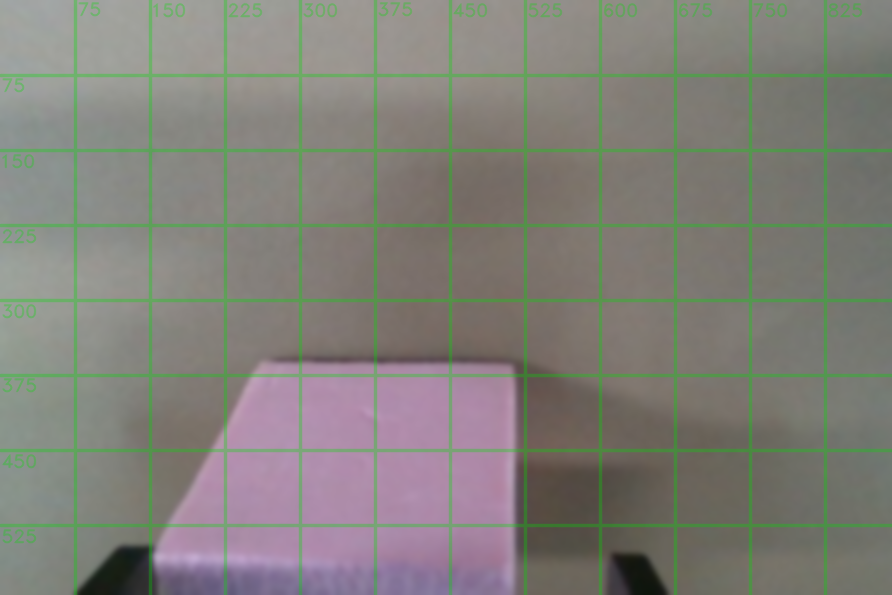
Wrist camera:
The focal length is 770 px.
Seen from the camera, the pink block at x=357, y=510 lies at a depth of 129 mm.
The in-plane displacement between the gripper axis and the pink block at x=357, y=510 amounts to 2 mm left and 30 mm up.
